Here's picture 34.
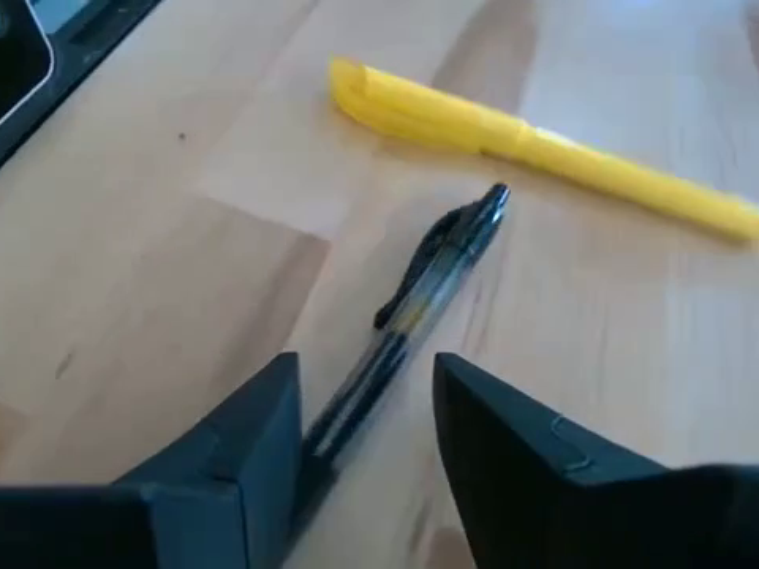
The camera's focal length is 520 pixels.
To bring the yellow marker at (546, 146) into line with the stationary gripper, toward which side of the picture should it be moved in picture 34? Left
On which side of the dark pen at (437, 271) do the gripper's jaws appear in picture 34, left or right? Left
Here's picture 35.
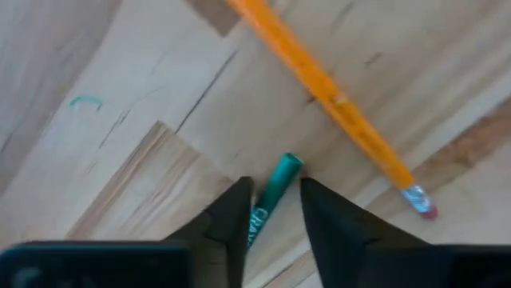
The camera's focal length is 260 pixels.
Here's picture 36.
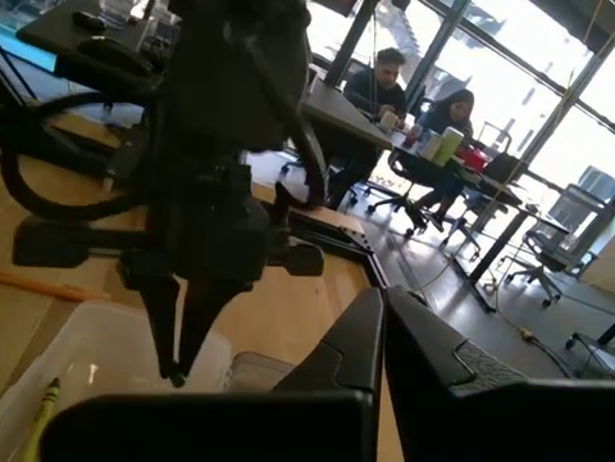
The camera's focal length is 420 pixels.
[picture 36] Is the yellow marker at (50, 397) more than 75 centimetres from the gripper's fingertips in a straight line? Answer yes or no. No
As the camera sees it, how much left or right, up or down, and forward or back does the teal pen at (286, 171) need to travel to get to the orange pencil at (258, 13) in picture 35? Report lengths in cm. 0.9 centimetres left, 4.3 centimetres up and 1.6 centimetres back
